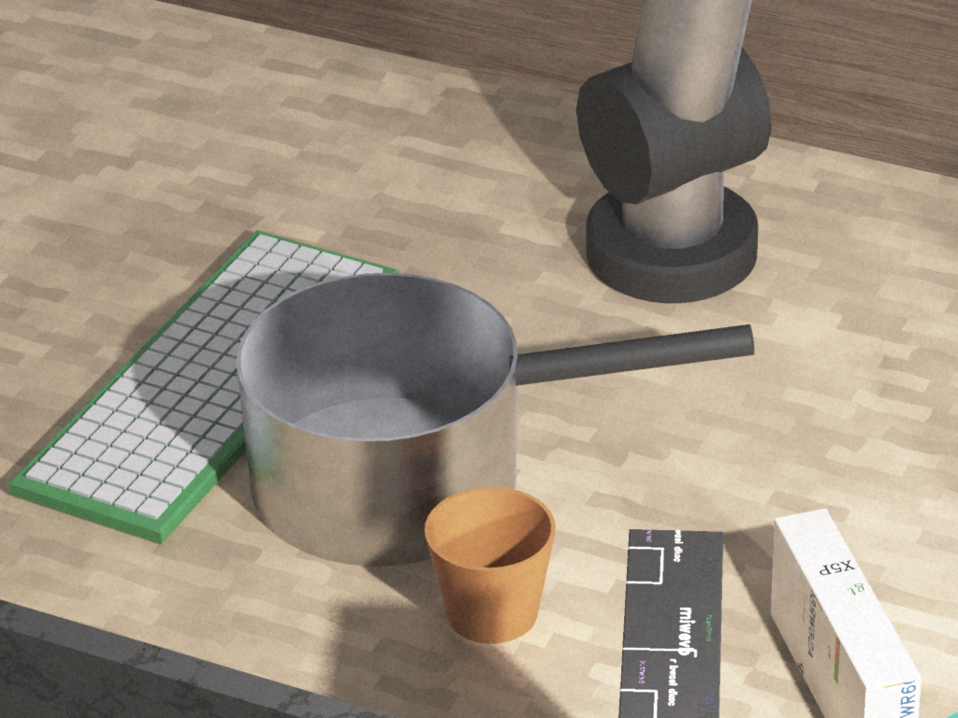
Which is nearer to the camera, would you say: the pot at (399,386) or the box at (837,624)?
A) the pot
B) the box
B)
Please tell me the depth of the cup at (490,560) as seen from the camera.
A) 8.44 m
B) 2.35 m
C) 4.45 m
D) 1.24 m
B)
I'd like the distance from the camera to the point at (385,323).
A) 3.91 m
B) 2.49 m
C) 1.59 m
B)
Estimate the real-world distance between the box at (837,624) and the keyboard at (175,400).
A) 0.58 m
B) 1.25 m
A)
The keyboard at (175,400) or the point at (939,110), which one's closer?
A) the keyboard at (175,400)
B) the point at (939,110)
A)
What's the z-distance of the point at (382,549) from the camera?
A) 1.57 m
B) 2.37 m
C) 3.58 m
B)
